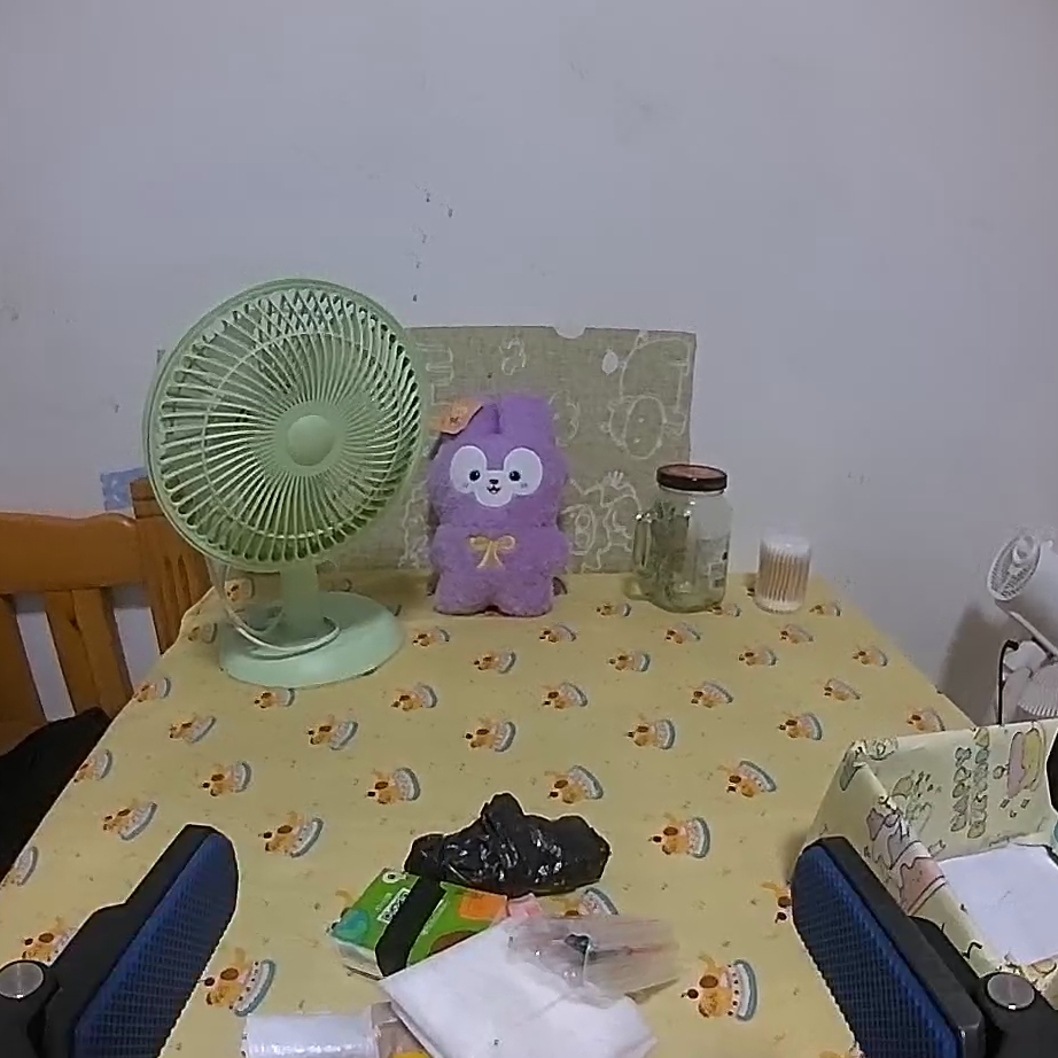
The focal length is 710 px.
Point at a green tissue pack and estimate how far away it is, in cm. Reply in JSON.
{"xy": [404, 918], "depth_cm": 30.8}
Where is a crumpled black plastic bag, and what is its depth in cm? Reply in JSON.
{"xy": [510, 843], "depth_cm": 35.0}
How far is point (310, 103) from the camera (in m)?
0.563
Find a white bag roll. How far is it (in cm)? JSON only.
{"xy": [308, 1040], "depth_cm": 25.5}
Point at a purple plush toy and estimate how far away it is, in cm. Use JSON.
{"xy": [497, 520], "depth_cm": 66.6}
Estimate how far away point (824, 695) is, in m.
0.545
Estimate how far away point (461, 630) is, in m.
0.667
